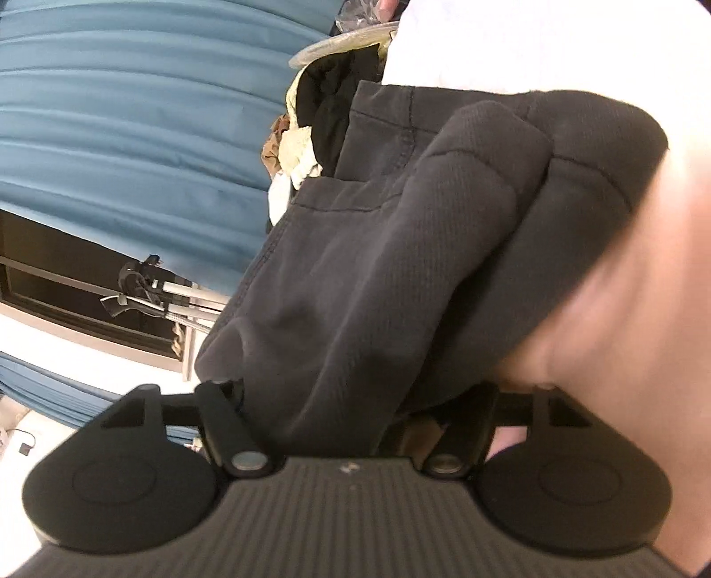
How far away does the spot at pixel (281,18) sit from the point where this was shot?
89.0 cm
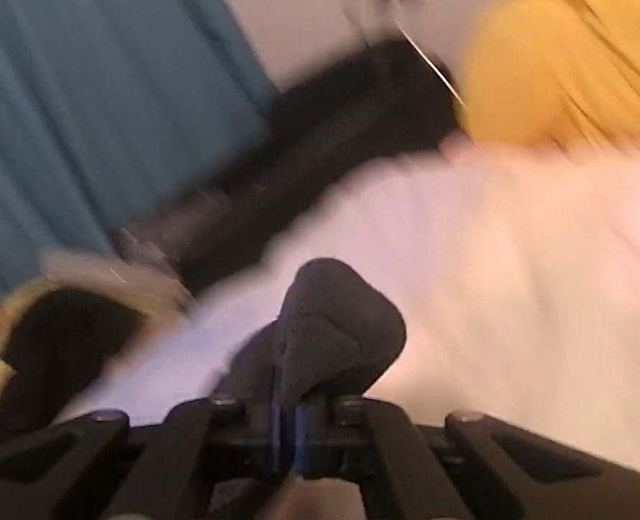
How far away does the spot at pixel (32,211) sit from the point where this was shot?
126.7 cm
